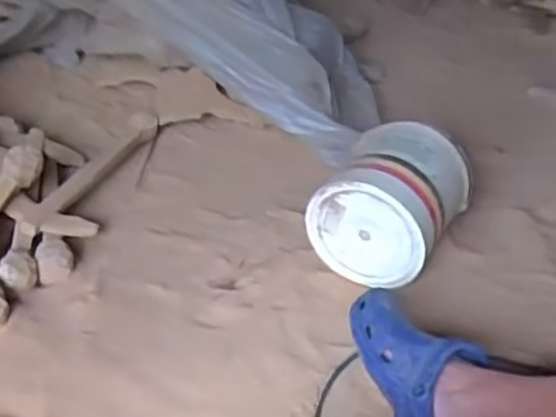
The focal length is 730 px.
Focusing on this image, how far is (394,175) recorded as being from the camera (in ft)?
3.181

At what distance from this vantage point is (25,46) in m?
1.497

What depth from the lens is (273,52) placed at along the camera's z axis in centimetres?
125.0

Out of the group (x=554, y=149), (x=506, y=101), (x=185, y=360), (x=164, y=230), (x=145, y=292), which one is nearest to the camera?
(x=185, y=360)

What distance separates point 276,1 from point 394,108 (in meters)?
0.336

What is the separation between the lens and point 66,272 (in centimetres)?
99.9

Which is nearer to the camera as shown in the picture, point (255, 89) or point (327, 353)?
point (327, 353)

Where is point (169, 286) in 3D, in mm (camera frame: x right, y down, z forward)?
(-152, 110, 1029)

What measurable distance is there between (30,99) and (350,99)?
609mm

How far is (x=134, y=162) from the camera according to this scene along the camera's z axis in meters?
1.256

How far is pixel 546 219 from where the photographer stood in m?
1.196

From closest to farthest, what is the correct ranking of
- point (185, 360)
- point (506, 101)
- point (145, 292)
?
point (185, 360) < point (145, 292) < point (506, 101)

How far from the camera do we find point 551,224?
1186 mm

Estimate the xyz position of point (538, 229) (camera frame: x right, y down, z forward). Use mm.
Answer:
(424, 34, 1177)

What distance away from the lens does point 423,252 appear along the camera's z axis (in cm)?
97.8

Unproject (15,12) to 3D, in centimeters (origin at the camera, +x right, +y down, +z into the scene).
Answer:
(-48.0, -36.0, 134.0)

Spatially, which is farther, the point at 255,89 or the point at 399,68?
the point at 399,68

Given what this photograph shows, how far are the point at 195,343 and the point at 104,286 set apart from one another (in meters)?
0.170

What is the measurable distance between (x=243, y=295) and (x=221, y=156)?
387mm

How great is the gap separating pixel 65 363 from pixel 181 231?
32.3 cm

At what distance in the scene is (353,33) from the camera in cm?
163.6

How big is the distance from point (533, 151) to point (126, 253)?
2.511 ft

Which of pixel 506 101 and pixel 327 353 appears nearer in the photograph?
pixel 327 353
